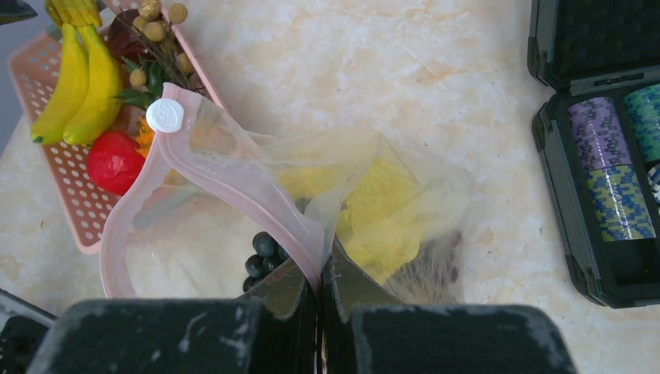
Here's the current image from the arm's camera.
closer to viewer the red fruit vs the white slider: the white slider
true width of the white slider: 1.8 cm
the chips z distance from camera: 30.7 cm
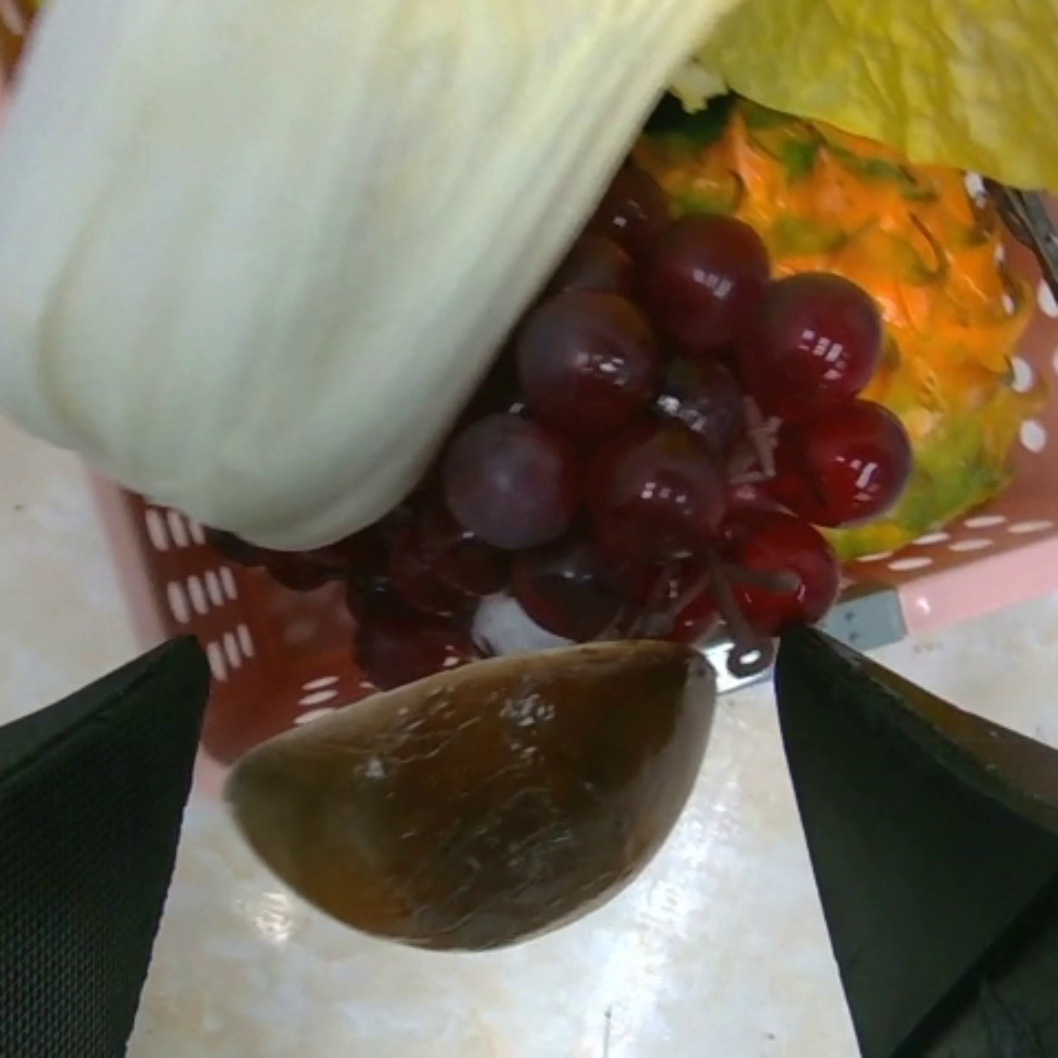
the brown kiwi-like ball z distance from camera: 12.4 cm
